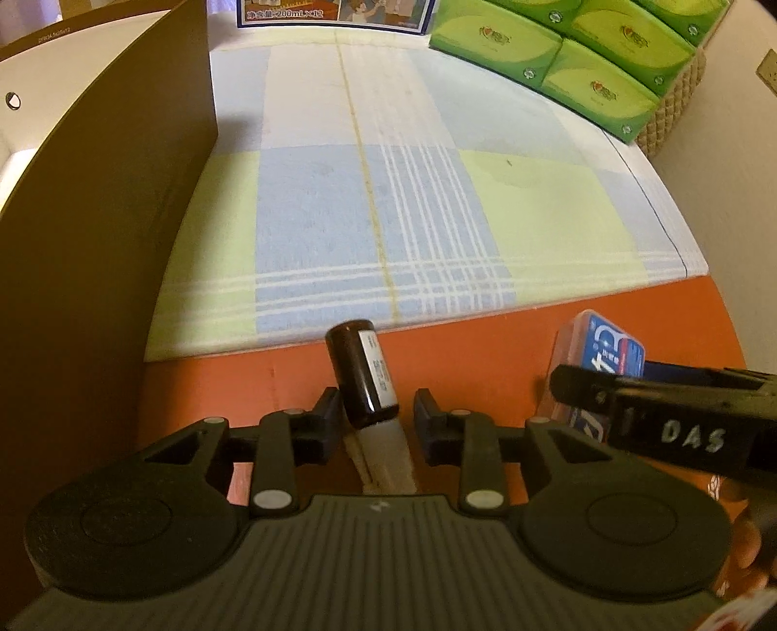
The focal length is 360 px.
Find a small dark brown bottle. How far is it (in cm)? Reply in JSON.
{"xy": [363, 376], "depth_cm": 14.7}
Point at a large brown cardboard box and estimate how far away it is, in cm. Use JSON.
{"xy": [97, 233], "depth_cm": 10.3}
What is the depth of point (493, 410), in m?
0.18
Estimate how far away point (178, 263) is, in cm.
18.1
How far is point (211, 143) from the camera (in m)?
0.21
